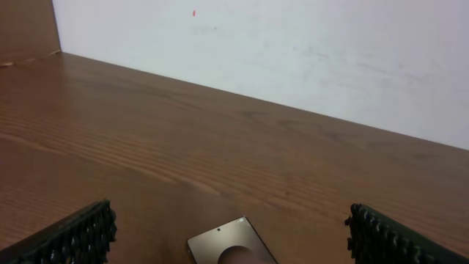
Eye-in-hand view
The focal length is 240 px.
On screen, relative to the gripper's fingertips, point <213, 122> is higher.
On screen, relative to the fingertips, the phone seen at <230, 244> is lower.
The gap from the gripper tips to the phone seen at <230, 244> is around 7 in.
